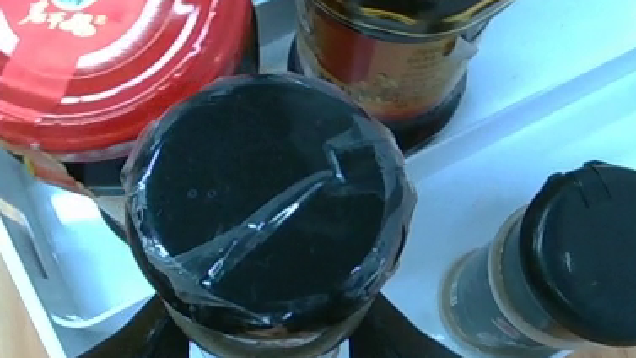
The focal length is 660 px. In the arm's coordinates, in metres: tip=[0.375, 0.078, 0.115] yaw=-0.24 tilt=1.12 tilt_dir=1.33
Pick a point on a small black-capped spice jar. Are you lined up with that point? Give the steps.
Small black-capped spice jar: at (270, 196)
Where the gripper would land if lowered straight down: (271, 304)
Error right in the image ~ 0.000 m
Error up in the image ~ 0.007 m
Image right, in the arm's axes = (cos(yaw), sin(yaw)) = (cos(-0.24), sin(-0.24)) = (0.971, -0.238)
Image up, in the arm's axes = (-sin(yaw), cos(yaw)) = (0.238, 0.971)
Move = error right * image right + error up * image up = 0.000 * (0.971, -0.238) + 0.007 * (0.238, 0.971) = (0.002, 0.007) m
Target = tip + move = (0.375, 0.078) + (0.002, 0.007) = (0.377, 0.085) m
Distance to move = sqrt(0.002**2 + 0.007**2) = 0.007 m
Lined up (within 0.02 m)? 0.007 < 0.02, so yes
